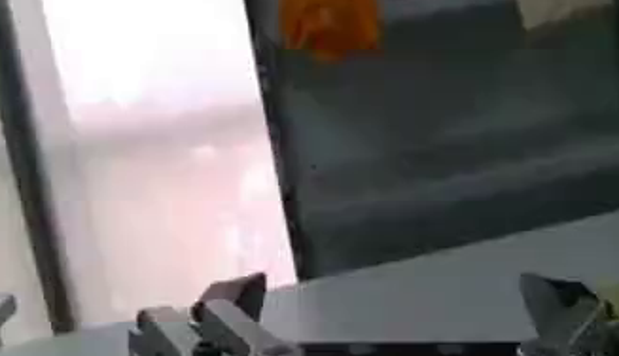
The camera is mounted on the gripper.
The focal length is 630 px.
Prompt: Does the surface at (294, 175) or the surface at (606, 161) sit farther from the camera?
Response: surface at (294, 175)

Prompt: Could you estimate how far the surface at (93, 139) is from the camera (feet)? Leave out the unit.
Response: 5.7

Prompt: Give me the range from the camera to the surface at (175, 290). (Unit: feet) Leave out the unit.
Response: 5.9

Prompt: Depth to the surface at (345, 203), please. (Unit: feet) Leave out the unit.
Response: 3.9

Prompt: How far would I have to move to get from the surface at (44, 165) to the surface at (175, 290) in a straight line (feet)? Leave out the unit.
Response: 1.6

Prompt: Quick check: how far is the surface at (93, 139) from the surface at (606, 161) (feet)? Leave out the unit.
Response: 4.3

